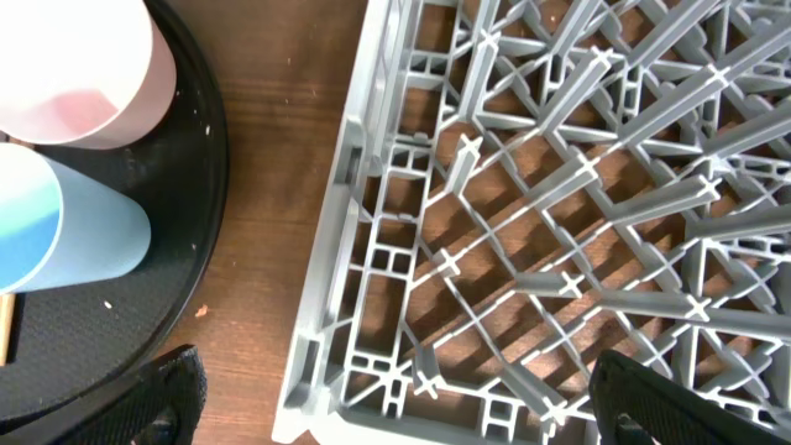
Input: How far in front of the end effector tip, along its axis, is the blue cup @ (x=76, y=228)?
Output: Around 4.3 in forward.
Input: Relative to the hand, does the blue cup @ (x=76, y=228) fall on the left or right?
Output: Should be left.
